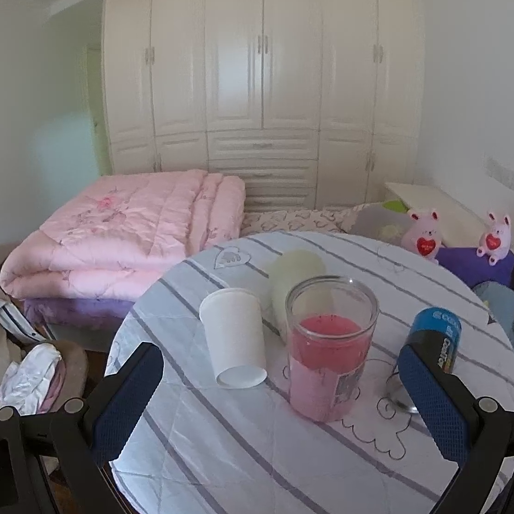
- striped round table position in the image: column 239, row 458
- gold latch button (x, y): gold latch button not visible
